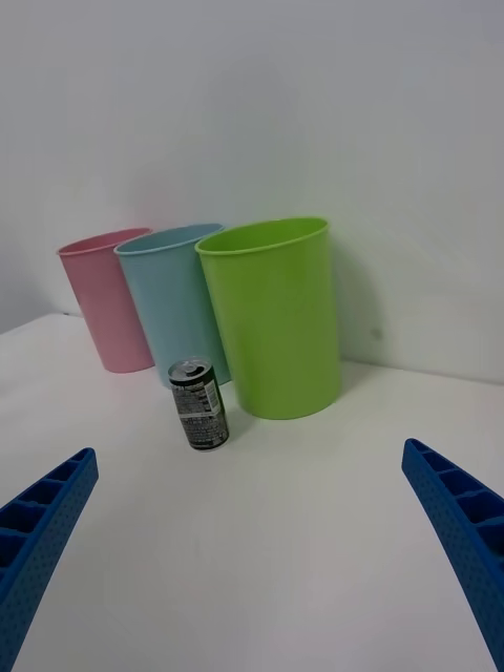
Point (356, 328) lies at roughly 59.1 cm from the camera.
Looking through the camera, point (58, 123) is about 77.7 cm away.
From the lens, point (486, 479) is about 38.1 cm away.
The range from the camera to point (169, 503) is 43.0 cm.
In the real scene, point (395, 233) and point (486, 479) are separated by 28.8 cm, point to point.
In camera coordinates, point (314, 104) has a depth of 48.5 cm.
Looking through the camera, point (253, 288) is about 44.7 cm away.
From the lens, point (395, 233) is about 49.9 cm away.
